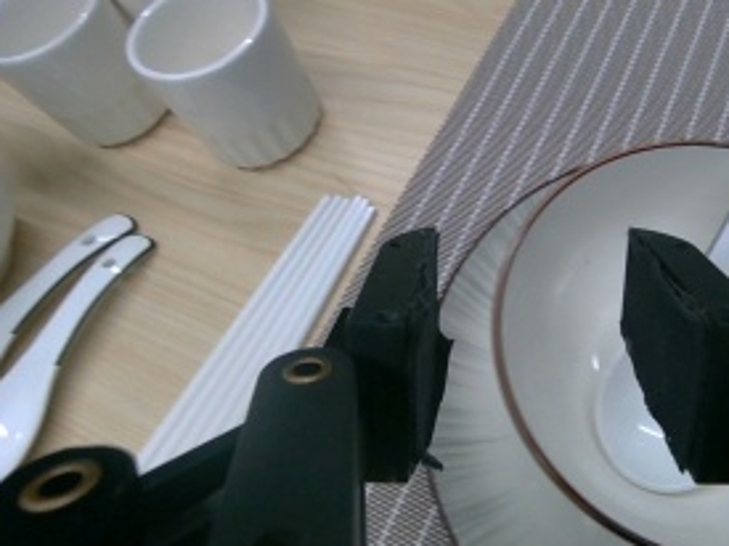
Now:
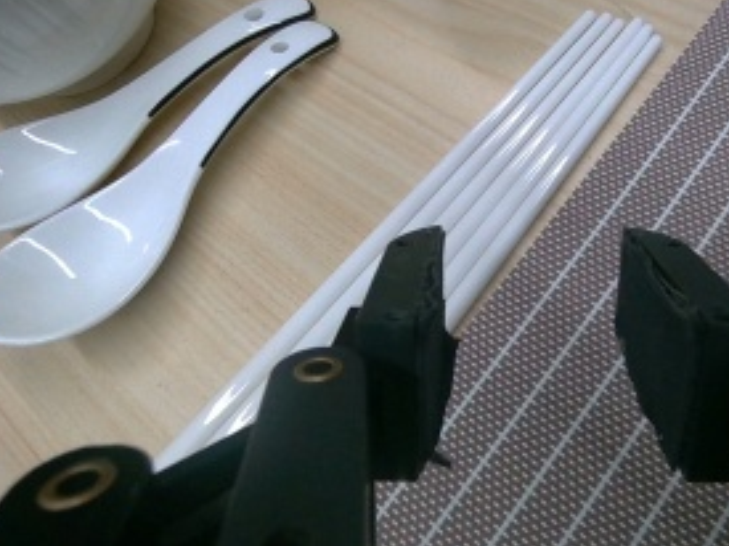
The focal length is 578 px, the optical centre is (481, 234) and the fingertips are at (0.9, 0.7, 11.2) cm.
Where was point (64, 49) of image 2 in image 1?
out of view
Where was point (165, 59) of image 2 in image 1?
[25, 282]
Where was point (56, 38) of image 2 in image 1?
out of view
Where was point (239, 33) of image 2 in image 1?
[79, 256]
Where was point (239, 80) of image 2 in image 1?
[83, 291]
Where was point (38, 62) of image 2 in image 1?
out of view
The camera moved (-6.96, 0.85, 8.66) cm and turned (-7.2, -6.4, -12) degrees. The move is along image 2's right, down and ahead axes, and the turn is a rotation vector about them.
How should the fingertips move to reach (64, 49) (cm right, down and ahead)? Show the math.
In image 1: out of view, so can't triangulate
Depth ≈ 17.2 cm
Right of the camera = (x − centre x) × depth ÷ focal length = (64 − 481) × 17.2 ÷ 578 = -12.4 cm
Down from the camera = (y − centre y) × depth ÷ focal length = (49 − 234) × 17.2 ÷ 578 = -5.5 cm
From the fingertips = (right, down, depth) − fingertips = (-12.4, -5.5, 17.2) − (0.9, 0.7, 11.2) = (-13.3, -6.2, 6.0) cm
Between the fingers? no
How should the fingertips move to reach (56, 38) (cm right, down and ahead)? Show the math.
In image 1: out of view, so can't triangulate
Depth ≈ 16.7 cm
Right of the camera = (x − centre x) × depth ÷ focal length = (56 − 481) × 16.7 ÷ 578 = -12.3 cm
Down from the camera = (y − centre y) × depth ÷ focal length = (38 − 234) × 16.7 ÷ 578 = -5.7 cm
From the fingertips = (right, down, depth) − fingertips = (-12.3, -5.7, 16.7) − (0.9, 0.7, 11.2) = (-13.2, -6.4, 5.5) cm
Between the fingers? no
